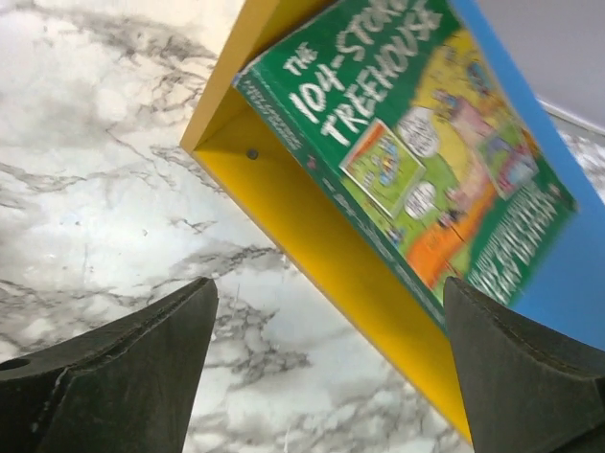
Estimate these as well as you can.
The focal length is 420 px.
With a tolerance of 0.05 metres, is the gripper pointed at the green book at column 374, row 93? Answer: yes
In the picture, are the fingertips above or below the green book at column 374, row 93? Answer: below
